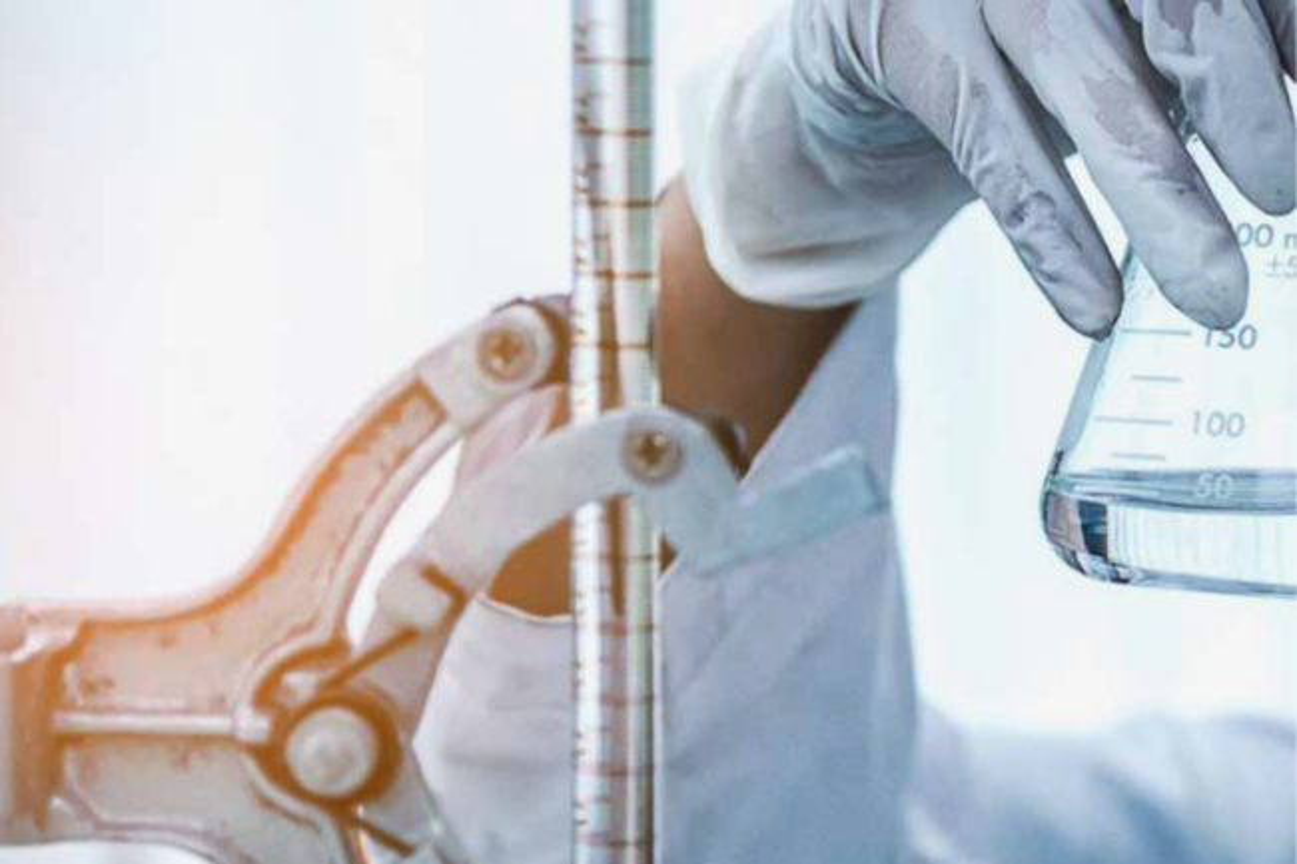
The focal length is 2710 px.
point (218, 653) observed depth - 38 cm
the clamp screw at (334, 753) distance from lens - 37 cm
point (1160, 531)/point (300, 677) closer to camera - point (1160, 531)
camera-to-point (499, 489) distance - 37 cm
